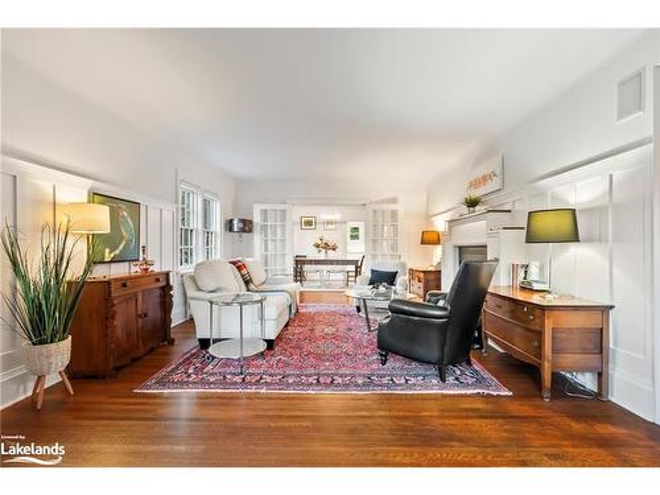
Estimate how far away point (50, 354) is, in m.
2.166
